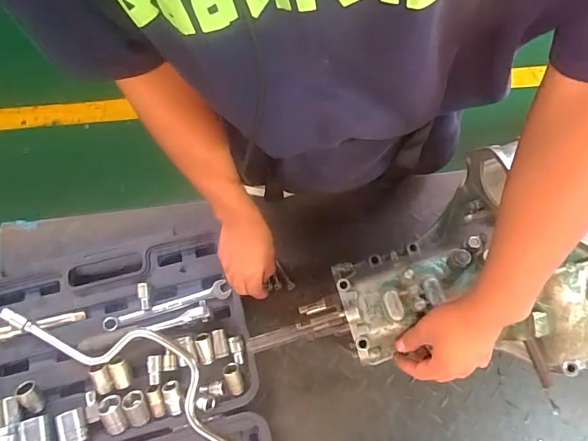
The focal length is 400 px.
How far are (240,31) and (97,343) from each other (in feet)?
1.67

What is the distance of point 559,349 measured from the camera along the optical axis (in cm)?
43.7

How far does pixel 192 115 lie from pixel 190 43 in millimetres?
161

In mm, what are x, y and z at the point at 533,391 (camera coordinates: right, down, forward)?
(370, 263, 603)

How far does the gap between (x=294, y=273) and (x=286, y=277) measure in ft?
0.05

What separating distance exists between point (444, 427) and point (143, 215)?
0.59m

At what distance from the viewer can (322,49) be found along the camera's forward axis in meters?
0.29

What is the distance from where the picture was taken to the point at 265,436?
558 millimetres

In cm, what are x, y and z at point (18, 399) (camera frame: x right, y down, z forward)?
(-39.8, 25.9, 57.8)

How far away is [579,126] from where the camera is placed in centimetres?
26.6

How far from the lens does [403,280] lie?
46.9 cm

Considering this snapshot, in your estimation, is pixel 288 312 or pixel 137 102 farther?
pixel 288 312

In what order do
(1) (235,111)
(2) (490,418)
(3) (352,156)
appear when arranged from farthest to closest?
(2) (490,418), (3) (352,156), (1) (235,111)

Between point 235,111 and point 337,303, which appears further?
point 337,303

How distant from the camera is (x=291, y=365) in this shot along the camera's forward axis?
62.0cm

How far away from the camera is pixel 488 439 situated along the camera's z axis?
0.59 m

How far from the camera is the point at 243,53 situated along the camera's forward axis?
289 millimetres

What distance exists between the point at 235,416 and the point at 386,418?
0.743 ft

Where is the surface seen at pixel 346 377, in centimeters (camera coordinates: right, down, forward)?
(8.3, 24.6, 61.9)

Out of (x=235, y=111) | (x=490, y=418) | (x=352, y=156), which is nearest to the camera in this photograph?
(x=235, y=111)

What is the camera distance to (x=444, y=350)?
416mm

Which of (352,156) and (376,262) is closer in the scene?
(352,156)

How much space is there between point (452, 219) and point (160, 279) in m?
0.45
